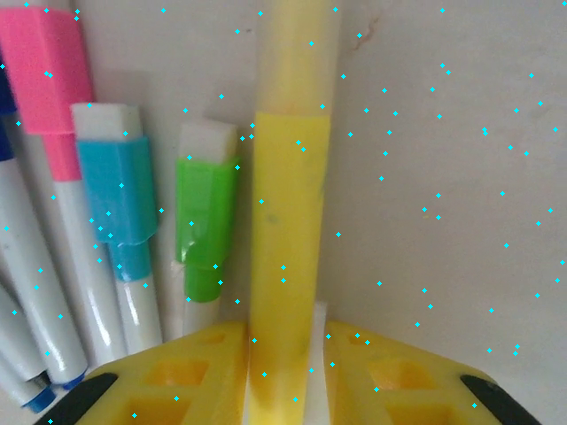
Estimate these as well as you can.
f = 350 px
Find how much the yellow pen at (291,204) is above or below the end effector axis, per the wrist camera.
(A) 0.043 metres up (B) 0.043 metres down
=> A
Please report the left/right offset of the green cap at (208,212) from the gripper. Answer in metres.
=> 0.017 metres to the left
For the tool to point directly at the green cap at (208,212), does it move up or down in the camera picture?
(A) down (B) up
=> B
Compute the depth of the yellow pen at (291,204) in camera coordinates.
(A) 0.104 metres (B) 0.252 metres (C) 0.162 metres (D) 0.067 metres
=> D
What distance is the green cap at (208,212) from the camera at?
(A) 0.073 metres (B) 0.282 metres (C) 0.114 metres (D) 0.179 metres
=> A
